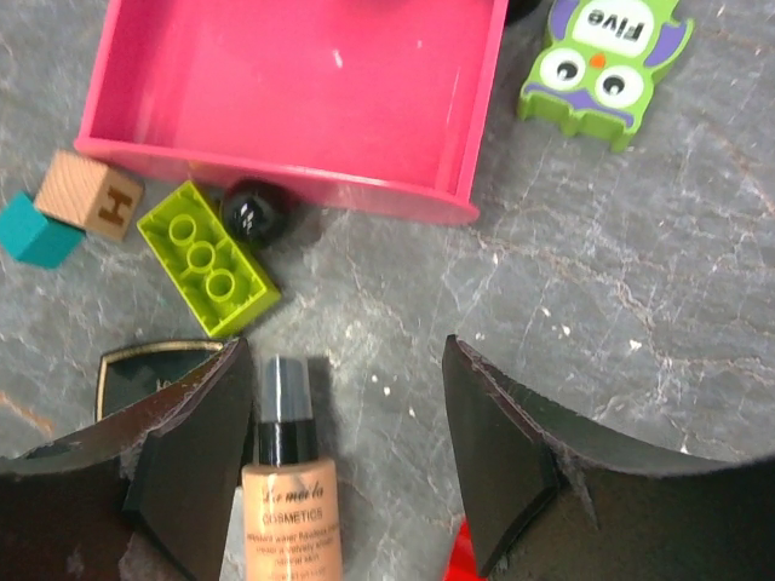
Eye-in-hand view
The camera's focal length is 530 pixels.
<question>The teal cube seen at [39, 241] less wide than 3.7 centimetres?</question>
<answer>yes</answer>
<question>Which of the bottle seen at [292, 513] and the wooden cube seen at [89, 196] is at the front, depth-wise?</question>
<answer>The bottle is nearer.</answer>
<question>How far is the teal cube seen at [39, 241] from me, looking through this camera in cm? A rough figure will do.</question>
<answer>Around 24 centimetres.</answer>
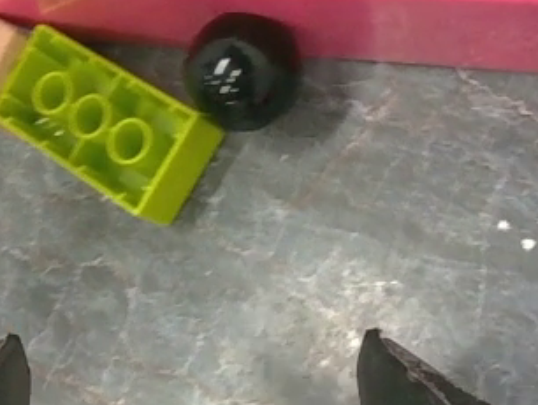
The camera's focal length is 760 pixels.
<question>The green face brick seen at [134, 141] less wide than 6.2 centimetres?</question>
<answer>yes</answer>
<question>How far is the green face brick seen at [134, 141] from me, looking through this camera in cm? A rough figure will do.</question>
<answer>Around 22 centimetres.</answer>
